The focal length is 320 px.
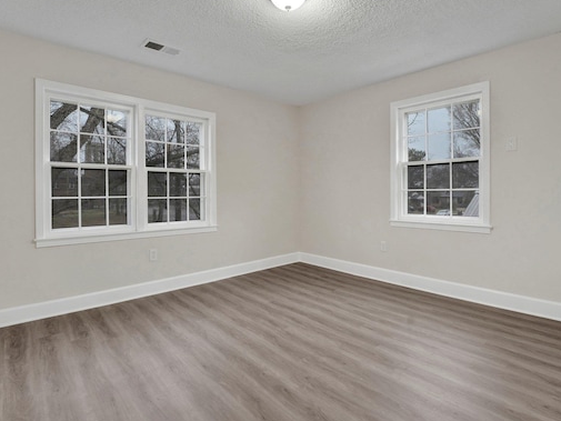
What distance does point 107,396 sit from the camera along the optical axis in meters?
1.94

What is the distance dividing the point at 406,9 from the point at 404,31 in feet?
1.25

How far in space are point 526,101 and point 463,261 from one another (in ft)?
5.80

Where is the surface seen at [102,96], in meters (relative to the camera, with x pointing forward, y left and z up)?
(3.44, 1.93, 1.25)

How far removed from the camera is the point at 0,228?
293cm

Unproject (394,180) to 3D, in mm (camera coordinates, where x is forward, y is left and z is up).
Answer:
(4194, -1518, 400)

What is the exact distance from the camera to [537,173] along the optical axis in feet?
10.1

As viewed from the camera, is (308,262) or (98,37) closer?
(98,37)

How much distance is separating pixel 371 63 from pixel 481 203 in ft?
6.56

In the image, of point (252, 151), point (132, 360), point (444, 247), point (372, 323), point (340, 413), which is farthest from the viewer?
point (252, 151)

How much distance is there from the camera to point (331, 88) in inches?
178

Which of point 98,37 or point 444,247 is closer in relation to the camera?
point 98,37

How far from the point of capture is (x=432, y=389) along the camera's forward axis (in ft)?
6.50

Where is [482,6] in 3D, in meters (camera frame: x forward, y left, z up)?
(2.50, -1.63, 1.64)

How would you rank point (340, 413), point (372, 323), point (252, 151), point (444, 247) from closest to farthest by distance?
point (340, 413) < point (372, 323) < point (444, 247) < point (252, 151)

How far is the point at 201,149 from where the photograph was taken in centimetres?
440

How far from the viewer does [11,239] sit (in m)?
2.98

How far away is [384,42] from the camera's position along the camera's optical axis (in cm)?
313

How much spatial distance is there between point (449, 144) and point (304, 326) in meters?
2.71

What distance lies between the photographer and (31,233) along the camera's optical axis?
3.08m

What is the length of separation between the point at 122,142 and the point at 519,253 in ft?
14.7

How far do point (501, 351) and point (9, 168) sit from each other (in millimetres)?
4477

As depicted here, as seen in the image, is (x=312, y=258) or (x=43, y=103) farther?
(x=312, y=258)
